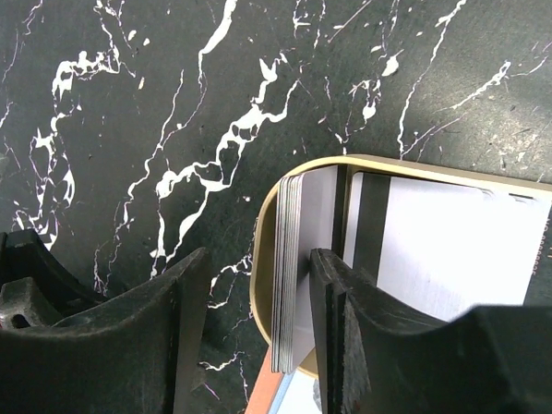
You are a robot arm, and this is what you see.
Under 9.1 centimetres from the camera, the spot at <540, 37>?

no

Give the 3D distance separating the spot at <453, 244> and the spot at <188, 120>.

about 15.7 centimetres

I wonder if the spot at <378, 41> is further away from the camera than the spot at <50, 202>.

no

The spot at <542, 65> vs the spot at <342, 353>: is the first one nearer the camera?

no

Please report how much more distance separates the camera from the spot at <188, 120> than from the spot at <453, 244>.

about 6.7 centimetres

